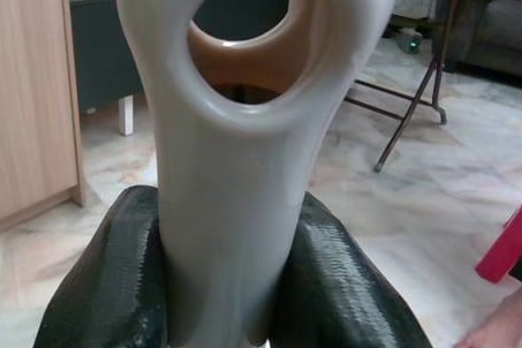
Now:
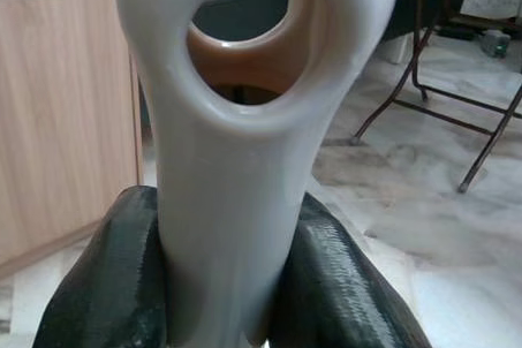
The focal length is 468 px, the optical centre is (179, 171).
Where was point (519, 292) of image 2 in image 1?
[422, 254]
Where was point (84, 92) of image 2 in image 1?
[21, 75]
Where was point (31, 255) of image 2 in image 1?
out of view
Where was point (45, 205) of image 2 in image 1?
out of view
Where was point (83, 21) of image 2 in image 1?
[18, 4]
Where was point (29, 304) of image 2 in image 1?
out of view
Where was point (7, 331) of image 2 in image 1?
out of view
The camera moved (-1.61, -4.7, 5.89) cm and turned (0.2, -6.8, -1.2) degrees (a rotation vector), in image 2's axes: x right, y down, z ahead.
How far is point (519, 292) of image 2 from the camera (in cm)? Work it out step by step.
Match in image 1: (422, 254)
Lens distortion: small
Without the rotation = (422, 254) rotated by (-0.2, 6.8, 1.2) degrees = (496, 268)
Disparity in y = 268 - 292 = -24 px
Pixels from centre = 268 - 171 = 97 px
Depth = (focal length * move down - pixels from centre * move ahead) / disparity = (468 * (-4.7) - 97 * 5.89) / (-24) = (-2199.6 - 571.33) / (-24) = -2770.93 / (-24) = 115.5 cm
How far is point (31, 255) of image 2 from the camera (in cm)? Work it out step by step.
Match in image 1: out of view, so can't triangulate
Estimated depth ~ 116.6 cm
